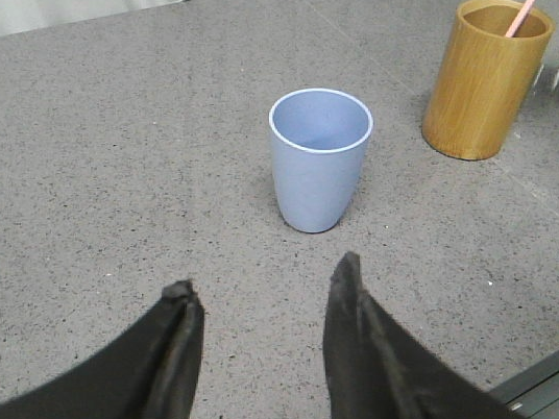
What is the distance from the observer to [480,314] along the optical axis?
0.394 metres

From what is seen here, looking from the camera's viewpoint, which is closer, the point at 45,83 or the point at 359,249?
the point at 359,249

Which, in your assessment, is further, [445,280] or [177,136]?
[177,136]

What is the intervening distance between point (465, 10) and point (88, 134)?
38.4 centimetres

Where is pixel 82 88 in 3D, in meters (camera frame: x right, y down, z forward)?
(-0.225, -0.139, 0.583)

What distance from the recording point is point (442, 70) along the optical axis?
49.0 cm

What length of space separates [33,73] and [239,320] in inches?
16.34

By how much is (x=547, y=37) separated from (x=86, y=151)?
1.418 feet

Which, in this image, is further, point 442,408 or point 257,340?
point 257,340

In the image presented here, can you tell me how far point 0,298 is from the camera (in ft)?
1.284

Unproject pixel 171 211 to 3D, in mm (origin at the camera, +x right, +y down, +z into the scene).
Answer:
(-97, 1, 458)

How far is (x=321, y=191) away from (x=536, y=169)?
0.825 ft

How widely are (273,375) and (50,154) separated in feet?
1.037

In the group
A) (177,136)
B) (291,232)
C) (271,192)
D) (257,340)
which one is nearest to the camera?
(257,340)

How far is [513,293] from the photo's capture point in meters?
0.408

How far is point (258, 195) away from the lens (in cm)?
47.4

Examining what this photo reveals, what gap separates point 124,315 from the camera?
385 millimetres

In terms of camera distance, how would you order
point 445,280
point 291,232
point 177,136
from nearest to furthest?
1. point 445,280
2. point 291,232
3. point 177,136

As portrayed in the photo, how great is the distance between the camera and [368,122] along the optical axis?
383 millimetres

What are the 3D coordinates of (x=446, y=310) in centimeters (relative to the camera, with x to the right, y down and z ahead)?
(12.8, 7.7, 39.6)

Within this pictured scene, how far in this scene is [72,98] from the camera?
0.568m

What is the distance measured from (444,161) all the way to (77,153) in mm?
365

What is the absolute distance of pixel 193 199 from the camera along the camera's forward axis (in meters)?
0.468
